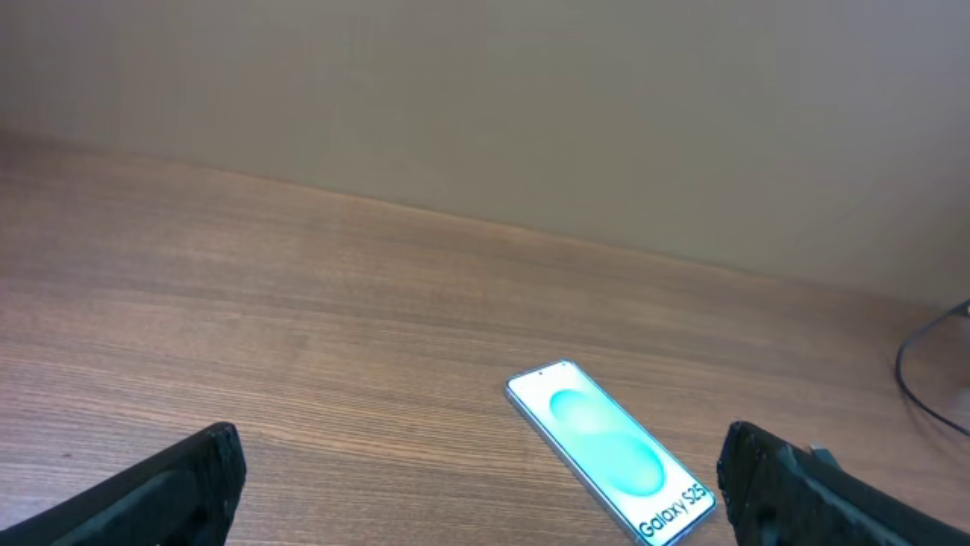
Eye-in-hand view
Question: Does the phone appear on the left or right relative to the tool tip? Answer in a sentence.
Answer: The answer is right.

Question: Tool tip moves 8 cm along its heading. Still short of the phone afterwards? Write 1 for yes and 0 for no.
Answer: 1

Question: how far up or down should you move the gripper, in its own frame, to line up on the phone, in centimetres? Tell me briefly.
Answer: Just 18.3 cm down.

